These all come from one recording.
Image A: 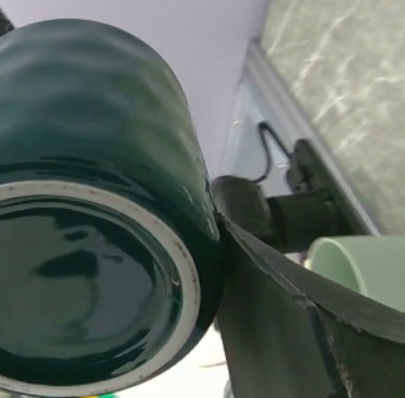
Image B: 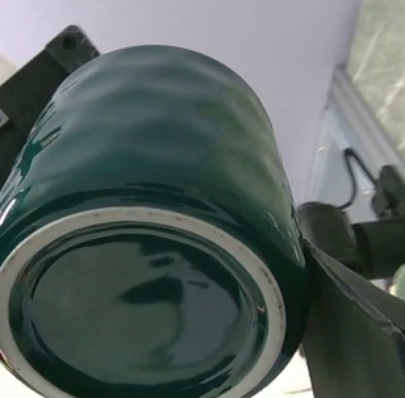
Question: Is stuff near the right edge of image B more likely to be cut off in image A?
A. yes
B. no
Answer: B

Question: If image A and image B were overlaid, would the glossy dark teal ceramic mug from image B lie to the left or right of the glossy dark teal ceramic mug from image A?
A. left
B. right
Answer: B

